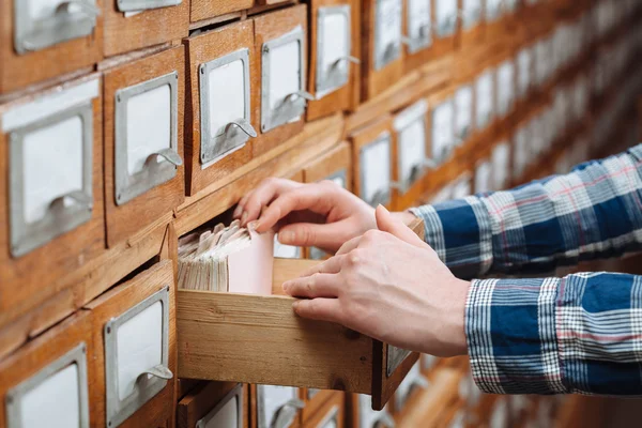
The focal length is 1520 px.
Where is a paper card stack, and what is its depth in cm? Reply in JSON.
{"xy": [227, 260], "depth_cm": 127.0}
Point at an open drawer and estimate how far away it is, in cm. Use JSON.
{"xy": [281, 342], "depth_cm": 121.9}
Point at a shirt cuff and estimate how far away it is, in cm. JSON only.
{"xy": [514, 336], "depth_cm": 119.7}
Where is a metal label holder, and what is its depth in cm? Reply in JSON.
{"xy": [57, 205], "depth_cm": 105.0}
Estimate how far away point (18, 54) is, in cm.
99.7
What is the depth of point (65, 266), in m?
1.072
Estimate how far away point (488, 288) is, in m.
1.210
